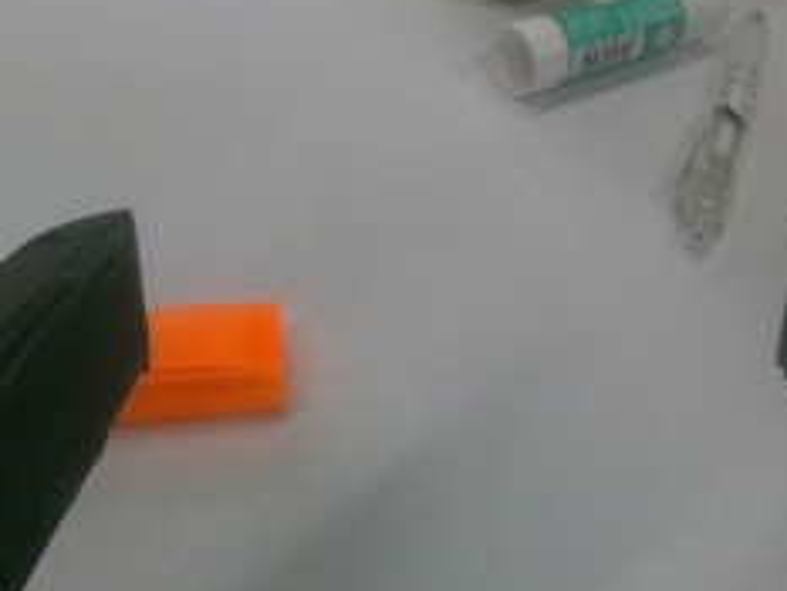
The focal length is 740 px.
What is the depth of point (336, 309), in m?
0.19
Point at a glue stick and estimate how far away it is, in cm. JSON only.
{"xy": [579, 42], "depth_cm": 24.8}
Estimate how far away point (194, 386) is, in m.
0.16
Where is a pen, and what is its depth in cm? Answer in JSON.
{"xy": [707, 177], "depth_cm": 22.2}
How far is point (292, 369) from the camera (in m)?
0.17
